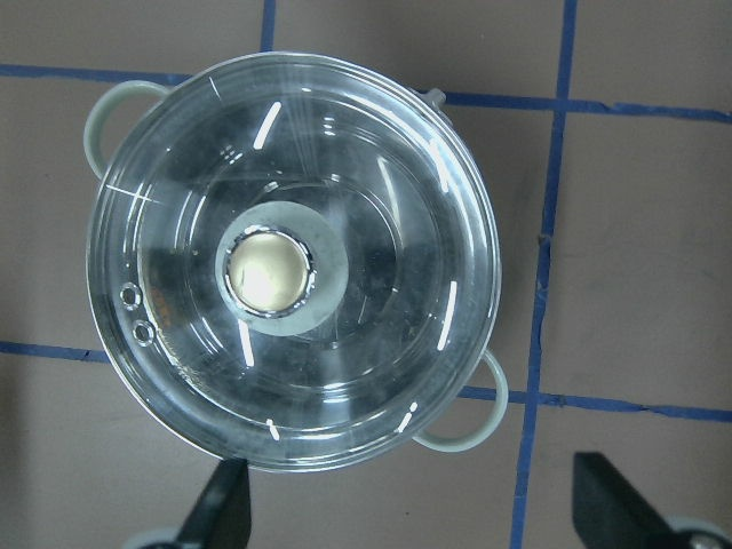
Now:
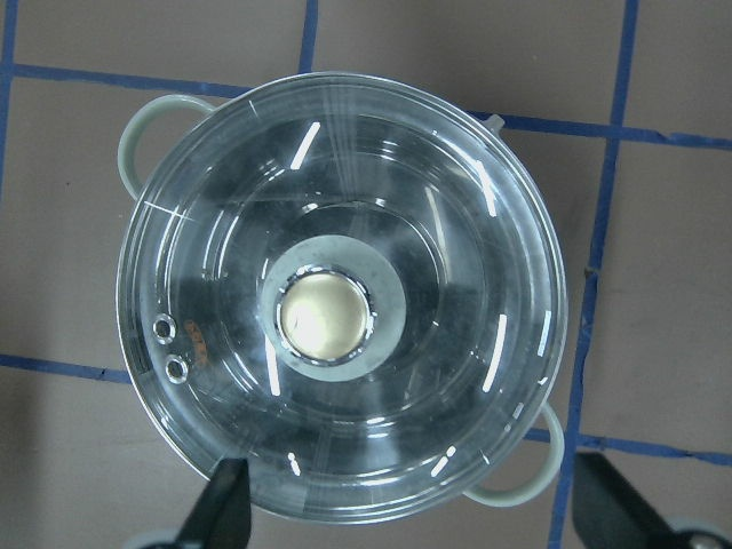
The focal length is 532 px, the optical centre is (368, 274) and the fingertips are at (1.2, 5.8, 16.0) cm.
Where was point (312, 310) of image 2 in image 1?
[256, 266]
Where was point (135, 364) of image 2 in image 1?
[106, 332]
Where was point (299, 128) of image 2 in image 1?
[253, 109]
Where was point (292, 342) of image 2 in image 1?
[239, 296]
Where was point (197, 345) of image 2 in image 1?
[160, 310]
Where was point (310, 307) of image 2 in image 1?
[255, 263]
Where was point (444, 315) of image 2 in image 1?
[402, 281]
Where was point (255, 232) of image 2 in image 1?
[221, 211]
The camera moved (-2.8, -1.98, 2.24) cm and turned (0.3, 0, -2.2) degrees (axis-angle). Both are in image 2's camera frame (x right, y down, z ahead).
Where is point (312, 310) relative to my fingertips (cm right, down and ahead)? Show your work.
Match in image 1: (256, 266)
Lens distortion: small
With the camera's turn undone = (256, 266) rotated by (-0.3, 0, 2.2) degrees = (256, 264)
Shift in x = 256 − 312 = -56 px
Pixels from centre = 256 − 368 = -112 px
Depth = (focal length × move right − pixels from centre × move ahead) ÷ shift = (532 × (-2.8) − (-112) × 2.24) ÷ (-56) = (-1489.6 − (-250.88)) ÷ (-56) = -1238.72 ÷ (-56) = 22.1 cm
Right of the camera = (x − centre x) × depth ÷ focal length = (312 − 368) × 22.1 ÷ 532 = -2.3 cm
Down from the camera = (y − centre y) × depth ÷ focal length = (310 − 274) × 22.1 ÷ 532 = 1.5 cm
Offset = (right, down, depth) − fingertips = (-2.3, 1.5, 22.1) − (1.2, 5.8, 16.0) = (-3.5, -4.3, 6.1) cm
Between the fingers? no
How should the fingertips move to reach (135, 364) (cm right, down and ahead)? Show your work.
Match in image 1: (106, 332)
Lens distortion: small
With the camera's turn undone = (106, 332) rotated by (-0.3, 0, 2.2) degrees = (104, 325)
Shift in y = 325 − 364 = -39 px
Pixels from centre = 325 − 274 = 51 px
Depth = (focal length × move down − pixels from centre × move ahead) ÷ shift = (532 × (-1.98) − 51 × 2.24) ÷ (-39) = (-1053.36 − 114.24) ÷ (-39) = -1167.6 ÷ (-39) = 29.9 cm
Right of the camera = (x − centre x) × depth ÷ focal length = (135 − 368) × 29.9 ÷ 532 = -13.1 cm
Down from the camera = (y − centre y) × depth ÷ focal length = (364 − 274) × 29.9 ÷ 532 = 5.1 cm
Offset = (right, down, depth) − fingertips = (-13.1, 5.1, 29.9) − (1.2, 5.8, 16.0) = (-14.3, -0.7, 13.9) cm
Between the fingers? no
